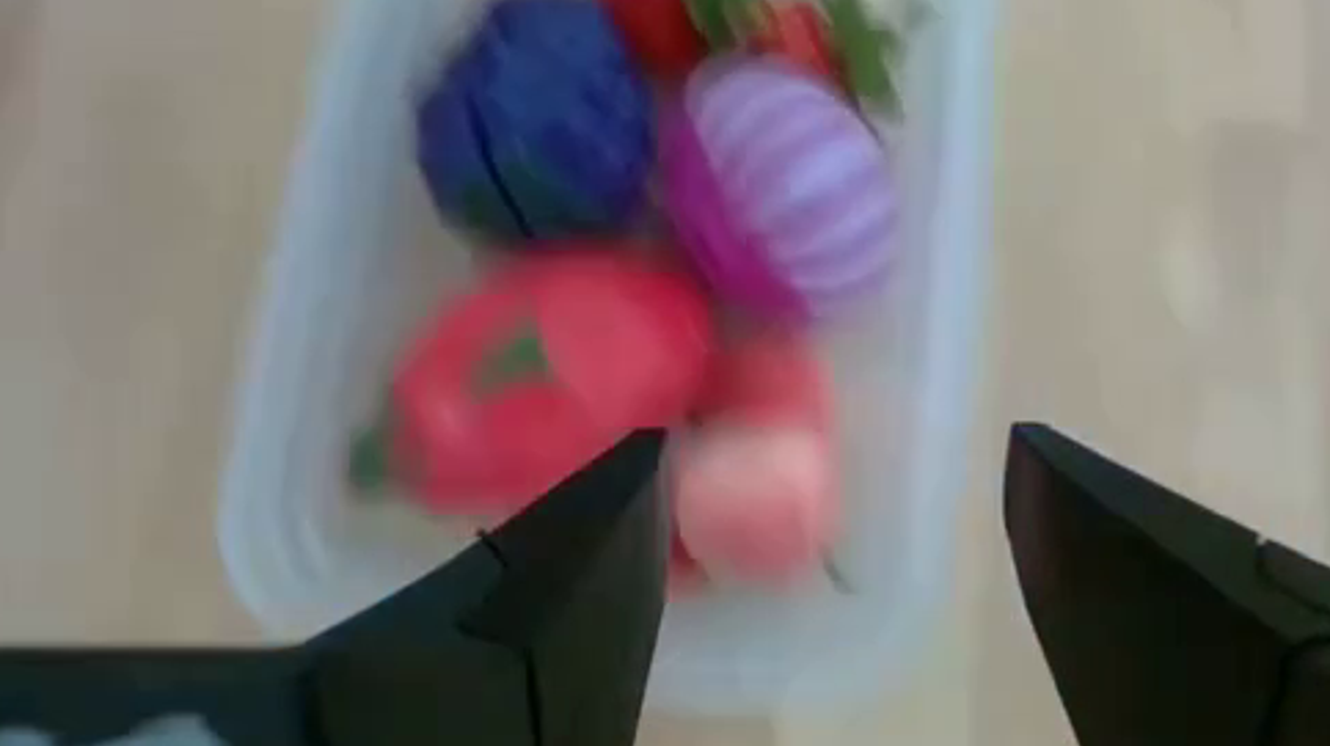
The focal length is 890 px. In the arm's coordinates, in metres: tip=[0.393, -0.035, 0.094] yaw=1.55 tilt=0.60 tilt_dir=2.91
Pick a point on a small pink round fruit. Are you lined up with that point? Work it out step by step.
Small pink round fruit: pixel (755, 472)
Spot straight below the gripper: (760, 480)
Offset right in the image ~ -0.001 m
Offset up in the image ~ 0.002 m
Image right, in the arm's axes = (cos(yaw), sin(yaw)) = (cos(1.55), sin(1.55)) = (0.021, 1.000)
Image up, in the arm's axes = (-sin(yaw), cos(yaw)) = (-1.000, 0.021)
Move = offset right * image right + offset up * image up = -0.001 * (0.021, 1.000) + 0.002 * (-1.000, 0.021) = (-0.002, -0.001) m
Goal = tip + move = (0.393, -0.035) + (-0.002, -0.001) = (0.391, -0.036) m
Distance to move = sqrt((-0.002)**2 + (-0.001)**2) = 0.002 m
Lined up (within 0.02 m)? 0.002 < 0.02, so yes
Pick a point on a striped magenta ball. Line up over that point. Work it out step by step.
Striped magenta ball: pixel (780, 196)
Spot straight below the gripper: (760, 480)
Offset right in the image ~ 0.003 m
Offset up in the image ~ 0.053 m
Image right, in the arm's axes = (cos(yaw), sin(yaw)) = (cos(1.55), sin(1.55)) = (0.021, 1.000)
Image up, in the arm's axes = (-sin(yaw), cos(yaw)) = (-1.000, 0.021)
Move = offset right * image right + offset up * image up = 0.003 * (0.021, 1.000) + 0.053 * (-1.000, 0.021) = (-0.053, 0.004) m
Goal = tip + move = (0.393, -0.035) + (-0.053, 0.004) = (0.340, -0.031) m
Distance to move = sqrt((-0.053)**2 + 0.004**2) = 0.053 m
Lined up to begin with (within 0.02 m)? 0.053 >= 0.02, so no
